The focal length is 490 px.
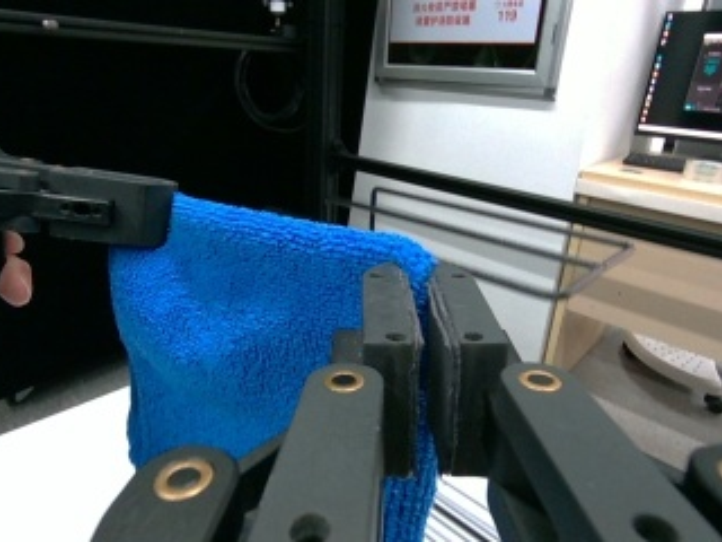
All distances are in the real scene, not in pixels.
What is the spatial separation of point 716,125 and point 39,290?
1971mm

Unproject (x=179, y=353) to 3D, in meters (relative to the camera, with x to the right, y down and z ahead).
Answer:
(-0.065, 0.030, 0.177)

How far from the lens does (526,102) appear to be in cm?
136.0

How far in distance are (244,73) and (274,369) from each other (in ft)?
4.806

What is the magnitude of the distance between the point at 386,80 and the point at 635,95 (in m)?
0.782

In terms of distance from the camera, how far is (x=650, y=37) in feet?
4.708

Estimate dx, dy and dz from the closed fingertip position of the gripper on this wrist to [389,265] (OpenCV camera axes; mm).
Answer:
(-4, -8, 8)

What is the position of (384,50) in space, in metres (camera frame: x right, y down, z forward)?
(0.080, -0.731, 1.623)

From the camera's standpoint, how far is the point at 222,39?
1.279 m

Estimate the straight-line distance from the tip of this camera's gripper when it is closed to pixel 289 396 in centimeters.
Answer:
6.7

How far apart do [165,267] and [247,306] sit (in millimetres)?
41

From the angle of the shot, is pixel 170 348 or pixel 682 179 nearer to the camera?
pixel 170 348

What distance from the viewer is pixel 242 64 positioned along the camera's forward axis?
1.424 meters

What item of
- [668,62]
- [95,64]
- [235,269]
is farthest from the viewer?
[668,62]

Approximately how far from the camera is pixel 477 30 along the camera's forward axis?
1.393 m

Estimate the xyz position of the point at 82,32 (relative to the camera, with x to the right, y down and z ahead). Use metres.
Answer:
(-0.596, -0.510, 1.055)

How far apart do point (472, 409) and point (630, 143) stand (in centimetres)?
178.7

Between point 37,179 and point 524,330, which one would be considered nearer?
point 37,179

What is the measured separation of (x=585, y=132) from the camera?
1.273m

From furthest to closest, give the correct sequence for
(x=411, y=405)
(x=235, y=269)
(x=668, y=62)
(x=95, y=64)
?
(x=668, y=62) > (x=95, y=64) > (x=235, y=269) > (x=411, y=405)

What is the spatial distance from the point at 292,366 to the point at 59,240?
140.3 cm

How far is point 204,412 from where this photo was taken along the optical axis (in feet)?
0.600

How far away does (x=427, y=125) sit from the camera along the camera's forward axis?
5.240 ft

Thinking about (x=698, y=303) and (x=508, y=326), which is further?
(x=508, y=326)

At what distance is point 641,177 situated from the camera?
125.5 centimetres

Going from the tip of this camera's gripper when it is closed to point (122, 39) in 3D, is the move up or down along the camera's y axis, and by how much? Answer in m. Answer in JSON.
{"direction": "up", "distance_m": 0.532}

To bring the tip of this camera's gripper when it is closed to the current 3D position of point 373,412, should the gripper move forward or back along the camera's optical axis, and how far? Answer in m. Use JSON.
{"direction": "back", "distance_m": 0.049}
